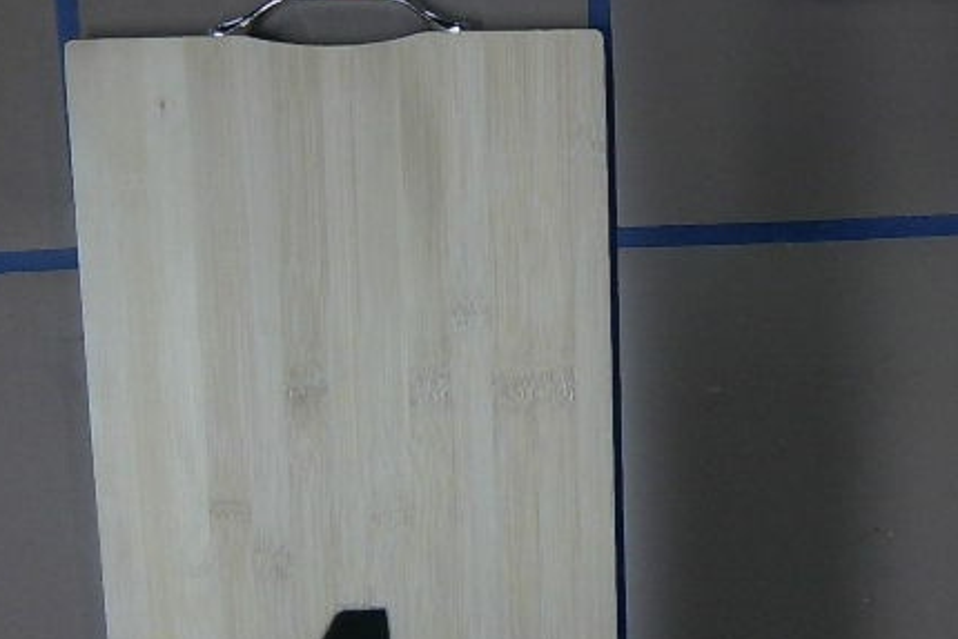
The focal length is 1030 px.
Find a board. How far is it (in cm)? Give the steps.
Position in the image: (346, 243)
Endpoints: (89, 392), (608, 381)
Apparent size = sqrt((608 - 89)^2 + (392 - 381)^2) = 519 px
Actual size ≈ 23.7 cm
Depth = focal length * actual size / apparent size = 1030 * 23.7 / 519 = 47.0 cm
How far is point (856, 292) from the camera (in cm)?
48.2
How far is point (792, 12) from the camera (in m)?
0.467
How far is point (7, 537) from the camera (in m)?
0.491
